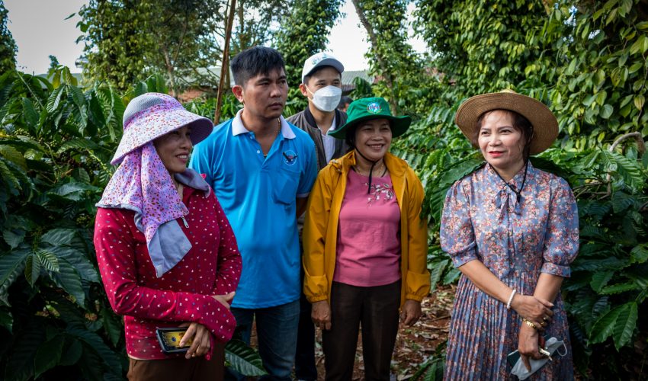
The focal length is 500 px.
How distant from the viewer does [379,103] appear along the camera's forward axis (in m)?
2.52

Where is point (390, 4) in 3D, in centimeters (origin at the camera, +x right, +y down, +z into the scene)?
(143, -399, 1064)

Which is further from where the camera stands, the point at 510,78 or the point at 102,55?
the point at 102,55

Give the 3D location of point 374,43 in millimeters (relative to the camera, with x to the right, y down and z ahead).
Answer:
(1052, -3044, 10281)

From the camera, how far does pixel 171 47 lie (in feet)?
70.4

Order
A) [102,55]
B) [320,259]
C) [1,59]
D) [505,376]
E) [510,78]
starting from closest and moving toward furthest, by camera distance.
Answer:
1. [505,376]
2. [320,259]
3. [510,78]
4. [102,55]
5. [1,59]

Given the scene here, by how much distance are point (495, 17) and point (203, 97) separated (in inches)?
533

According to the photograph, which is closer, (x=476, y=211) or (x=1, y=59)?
(x=476, y=211)

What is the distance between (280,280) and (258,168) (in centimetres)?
56

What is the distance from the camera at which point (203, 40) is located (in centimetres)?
2267

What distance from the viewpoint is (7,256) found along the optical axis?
6.17 feet

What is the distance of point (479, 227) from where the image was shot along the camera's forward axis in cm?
204

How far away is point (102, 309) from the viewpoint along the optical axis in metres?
2.20

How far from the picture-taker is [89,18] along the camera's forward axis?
987 centimetres

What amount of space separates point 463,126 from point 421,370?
1359 mm

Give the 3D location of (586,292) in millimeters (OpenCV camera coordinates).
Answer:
(1180, 461, 2227)

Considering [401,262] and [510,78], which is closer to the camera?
[401,262]

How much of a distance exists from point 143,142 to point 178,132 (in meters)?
0.17

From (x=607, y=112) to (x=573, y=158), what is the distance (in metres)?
1.24

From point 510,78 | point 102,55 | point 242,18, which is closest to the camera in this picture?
point 510,78

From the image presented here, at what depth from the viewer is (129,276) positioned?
1.62 meters

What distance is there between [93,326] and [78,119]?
99cm

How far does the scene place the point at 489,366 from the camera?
2.06 m
